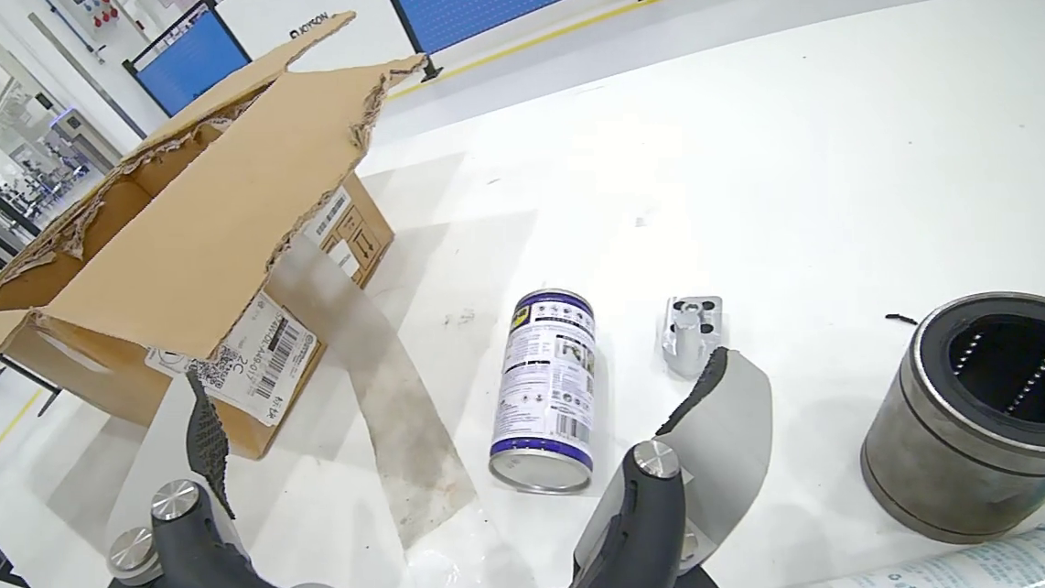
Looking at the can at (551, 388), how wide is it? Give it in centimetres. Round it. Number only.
4
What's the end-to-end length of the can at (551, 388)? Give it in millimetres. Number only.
101
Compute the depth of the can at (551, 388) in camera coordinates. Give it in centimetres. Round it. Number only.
20
